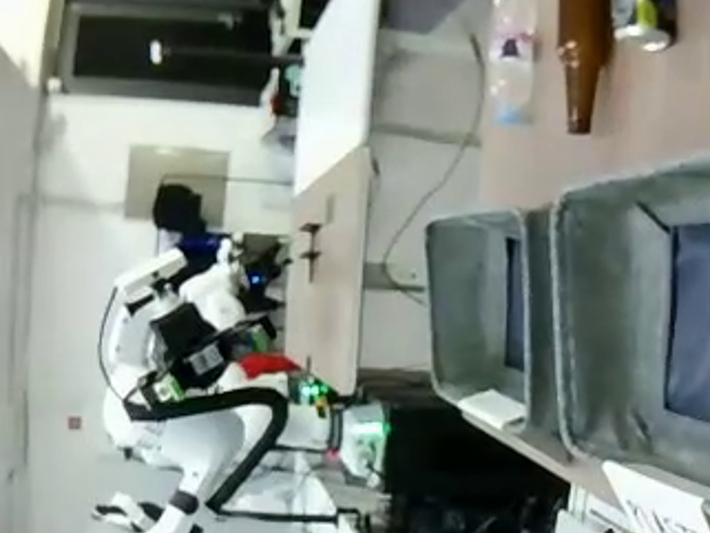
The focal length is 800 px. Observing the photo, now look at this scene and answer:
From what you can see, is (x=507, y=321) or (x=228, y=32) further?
(x=228, y=32)

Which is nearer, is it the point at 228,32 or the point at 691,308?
the point at 691,308

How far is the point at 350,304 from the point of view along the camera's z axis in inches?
89.64

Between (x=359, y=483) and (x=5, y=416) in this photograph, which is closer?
(x=359, y=483)

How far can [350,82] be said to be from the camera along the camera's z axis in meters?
2.291

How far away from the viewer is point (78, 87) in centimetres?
527.2

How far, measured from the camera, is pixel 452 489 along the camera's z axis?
242.5 cm

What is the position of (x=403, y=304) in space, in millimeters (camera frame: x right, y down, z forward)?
(136, 104, 2255)

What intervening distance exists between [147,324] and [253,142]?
4.734 meters

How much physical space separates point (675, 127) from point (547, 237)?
158mm

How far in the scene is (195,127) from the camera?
5434 mm

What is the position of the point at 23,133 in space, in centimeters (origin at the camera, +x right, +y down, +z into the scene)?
(-214.5, -91.4, 494.0)

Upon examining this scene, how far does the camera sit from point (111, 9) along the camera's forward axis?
5.257 meters

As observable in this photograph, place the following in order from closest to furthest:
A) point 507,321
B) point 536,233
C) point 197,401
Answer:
point 536,233 → point 197,401 → point 507,321

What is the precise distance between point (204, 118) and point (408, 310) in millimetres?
3575

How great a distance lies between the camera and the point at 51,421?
5435 millimetres

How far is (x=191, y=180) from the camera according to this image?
5.463 m

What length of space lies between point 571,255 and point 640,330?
8.9 cm

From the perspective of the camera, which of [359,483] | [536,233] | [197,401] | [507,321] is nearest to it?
[536,233]

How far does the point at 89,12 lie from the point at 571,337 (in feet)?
17.514

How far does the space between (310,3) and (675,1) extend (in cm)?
375.9

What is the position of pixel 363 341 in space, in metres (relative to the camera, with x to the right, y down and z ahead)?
(0.025, 0.212, 2.282)

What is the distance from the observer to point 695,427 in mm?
601
